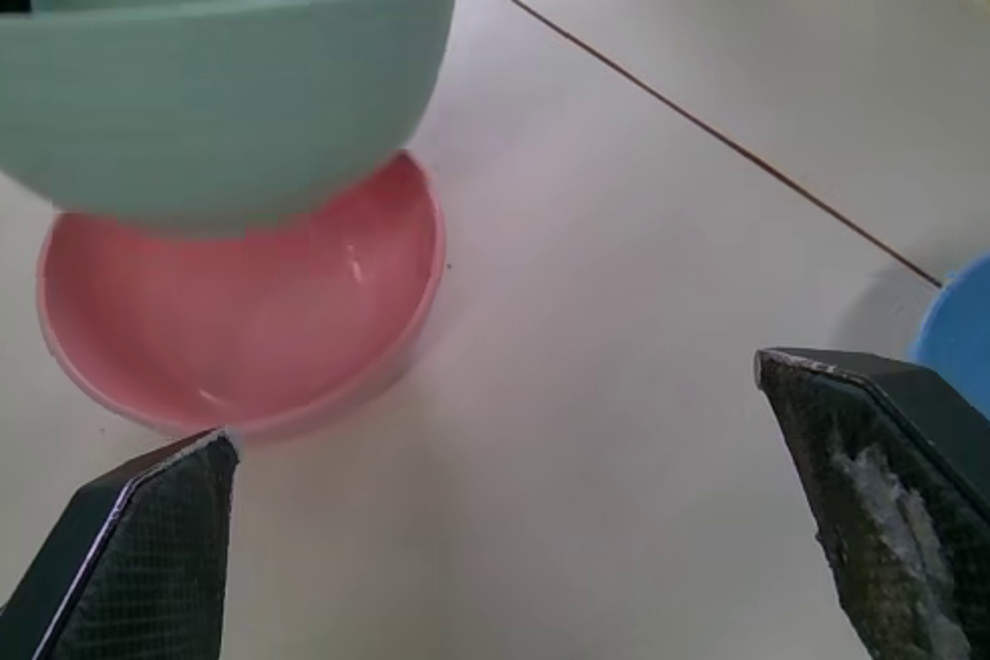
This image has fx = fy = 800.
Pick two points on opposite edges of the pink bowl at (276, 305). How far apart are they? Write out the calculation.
True size ≈ 12.4 cm
Opposite edges: (49, 346), (439, 276)
Apparent size = √((439 - 49)² + (346 - 276)²) = 396 px
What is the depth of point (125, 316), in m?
0.277
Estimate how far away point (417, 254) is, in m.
0.285
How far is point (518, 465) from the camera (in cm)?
26.9
